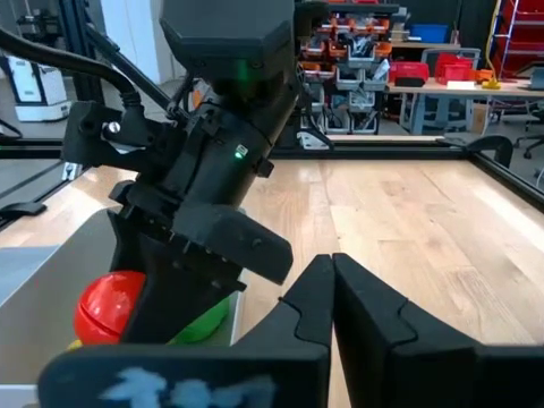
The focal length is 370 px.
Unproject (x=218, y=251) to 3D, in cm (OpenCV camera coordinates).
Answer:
(-2.3, 2.1, 16.2)

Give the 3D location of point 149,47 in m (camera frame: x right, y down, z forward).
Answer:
(-1.493, -1.915, 4.550)

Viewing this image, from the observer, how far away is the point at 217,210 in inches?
6.47

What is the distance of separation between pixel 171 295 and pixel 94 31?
0.591 m

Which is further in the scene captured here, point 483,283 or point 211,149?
point 483,283

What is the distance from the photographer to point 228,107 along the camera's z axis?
226 millimetres

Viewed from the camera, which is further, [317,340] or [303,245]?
[303,245]

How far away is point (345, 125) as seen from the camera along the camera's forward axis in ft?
7.568

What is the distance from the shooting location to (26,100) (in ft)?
12.034

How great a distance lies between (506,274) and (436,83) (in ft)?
7.625

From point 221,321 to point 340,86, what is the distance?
2.081 metres

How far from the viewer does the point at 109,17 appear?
14.248ft

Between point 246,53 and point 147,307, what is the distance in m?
0.140

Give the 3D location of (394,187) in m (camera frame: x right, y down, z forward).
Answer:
(0.201, -0.027, 0.586)

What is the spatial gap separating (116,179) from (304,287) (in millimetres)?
618

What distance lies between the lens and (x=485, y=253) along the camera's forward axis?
16.07 inches

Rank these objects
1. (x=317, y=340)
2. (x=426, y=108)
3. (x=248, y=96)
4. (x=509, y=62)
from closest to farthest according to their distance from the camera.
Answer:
(x=317, y=340) → (x=248, y=96) → (x=426, y=108) → (x=509, y=62)

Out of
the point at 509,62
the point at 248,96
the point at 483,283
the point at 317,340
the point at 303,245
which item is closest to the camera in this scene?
the point at 317,340

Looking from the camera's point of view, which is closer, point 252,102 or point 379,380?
point 379,380

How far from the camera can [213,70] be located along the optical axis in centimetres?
18.7

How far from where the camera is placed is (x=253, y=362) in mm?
34

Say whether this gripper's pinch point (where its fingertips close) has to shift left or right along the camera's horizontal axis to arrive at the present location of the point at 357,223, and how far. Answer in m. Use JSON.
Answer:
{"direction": "right", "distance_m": 0.097}

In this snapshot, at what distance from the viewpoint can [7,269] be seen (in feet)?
1.234

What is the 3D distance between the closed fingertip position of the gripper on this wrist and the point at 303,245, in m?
0.328

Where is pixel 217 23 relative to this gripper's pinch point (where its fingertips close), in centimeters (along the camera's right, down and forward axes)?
(-4.2, -10.3, 6.3)

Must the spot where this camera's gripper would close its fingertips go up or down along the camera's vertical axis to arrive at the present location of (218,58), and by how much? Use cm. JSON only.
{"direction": "up", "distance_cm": 8.9}

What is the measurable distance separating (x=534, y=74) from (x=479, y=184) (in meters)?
2.142
